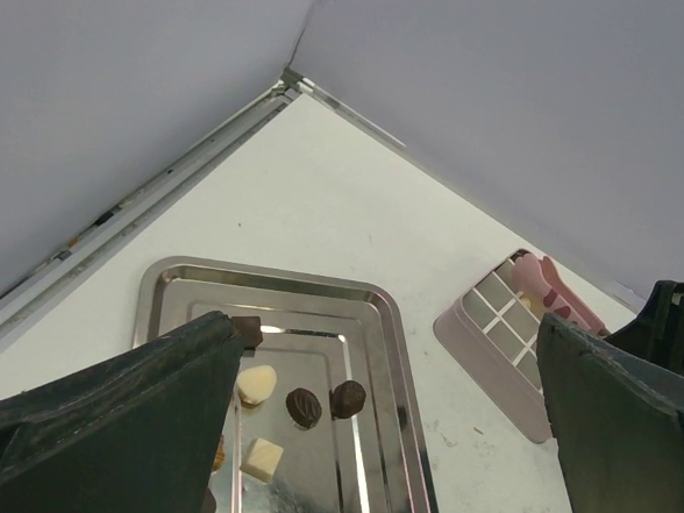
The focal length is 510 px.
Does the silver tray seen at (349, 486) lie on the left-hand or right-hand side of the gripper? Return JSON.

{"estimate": "left"}

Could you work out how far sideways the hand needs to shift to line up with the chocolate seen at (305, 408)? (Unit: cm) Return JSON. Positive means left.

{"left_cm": 7.8}

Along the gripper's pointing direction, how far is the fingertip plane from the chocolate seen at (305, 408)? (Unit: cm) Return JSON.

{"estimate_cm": 9.6}

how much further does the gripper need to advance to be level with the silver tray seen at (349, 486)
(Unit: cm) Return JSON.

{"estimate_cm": 4.1}

